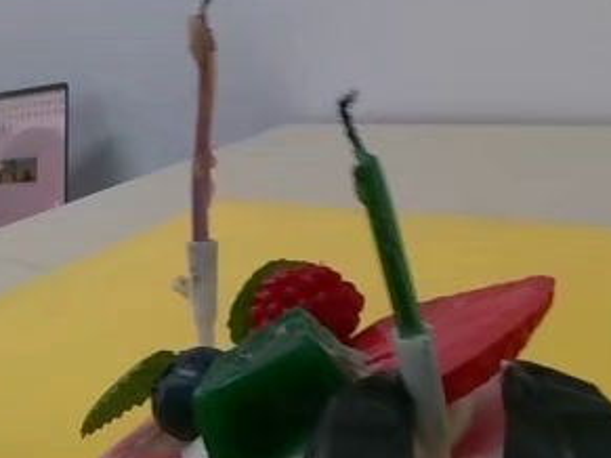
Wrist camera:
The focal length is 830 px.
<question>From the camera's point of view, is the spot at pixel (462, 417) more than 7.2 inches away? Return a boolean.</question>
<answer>false</answer>
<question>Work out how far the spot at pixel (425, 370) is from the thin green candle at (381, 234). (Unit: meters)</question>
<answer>approx. 0.017 meters</answer>
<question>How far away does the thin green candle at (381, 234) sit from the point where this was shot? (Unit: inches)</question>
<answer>approx. 3.8 inches</answer>
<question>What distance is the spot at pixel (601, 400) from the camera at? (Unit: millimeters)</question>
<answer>approx. 81 millimeters</answer>
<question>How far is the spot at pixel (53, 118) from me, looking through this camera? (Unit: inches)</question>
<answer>approx. 47.1 inches</answer>
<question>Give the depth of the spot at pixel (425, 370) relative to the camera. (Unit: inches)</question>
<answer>approx. 3.7 inches</answer>
